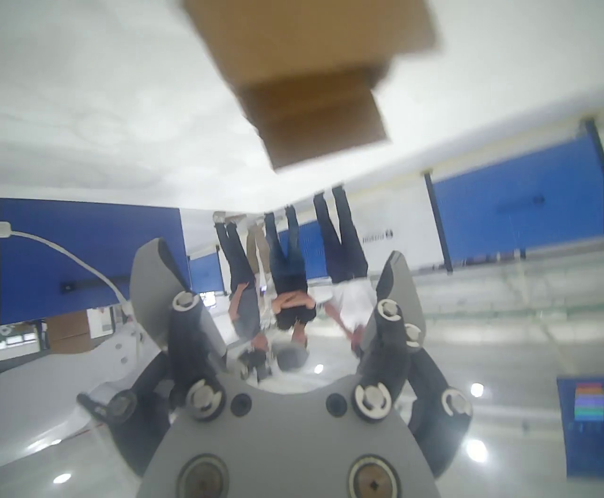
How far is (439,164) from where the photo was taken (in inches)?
99.57

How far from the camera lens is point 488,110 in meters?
0.312

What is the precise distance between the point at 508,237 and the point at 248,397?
3.033 metres

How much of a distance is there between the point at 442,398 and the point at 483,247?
294.5cm

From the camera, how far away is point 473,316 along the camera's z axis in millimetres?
3845

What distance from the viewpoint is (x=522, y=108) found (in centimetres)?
31.5

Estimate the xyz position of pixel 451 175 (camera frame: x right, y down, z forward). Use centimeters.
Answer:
(179.1, -83.1, 249.5)

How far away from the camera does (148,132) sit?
0.795ft

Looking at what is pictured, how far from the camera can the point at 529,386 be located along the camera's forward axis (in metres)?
2.851

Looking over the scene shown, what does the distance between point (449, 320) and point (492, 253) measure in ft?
7.729

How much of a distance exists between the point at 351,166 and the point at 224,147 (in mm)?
261

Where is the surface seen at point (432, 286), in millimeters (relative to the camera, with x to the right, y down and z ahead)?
(2615, 697, 4183)

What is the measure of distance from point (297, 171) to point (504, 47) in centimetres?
31.4

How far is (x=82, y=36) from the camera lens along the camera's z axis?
12.8 centimetres

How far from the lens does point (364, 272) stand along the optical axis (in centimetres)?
200.0

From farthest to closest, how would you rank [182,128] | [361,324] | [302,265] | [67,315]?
[302,265] > [361,324] > [67,315] > [182,128]

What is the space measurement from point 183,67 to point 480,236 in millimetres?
2960

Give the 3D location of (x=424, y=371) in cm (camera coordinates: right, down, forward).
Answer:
(4.7, 4.4, 7.9)

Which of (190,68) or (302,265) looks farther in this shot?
(302,265)

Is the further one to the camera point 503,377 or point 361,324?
point 503,377

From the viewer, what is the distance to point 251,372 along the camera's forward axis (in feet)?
0.854

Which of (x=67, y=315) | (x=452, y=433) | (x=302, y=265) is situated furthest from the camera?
(x=302, y=265)

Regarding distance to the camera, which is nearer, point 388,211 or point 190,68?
point 190,68
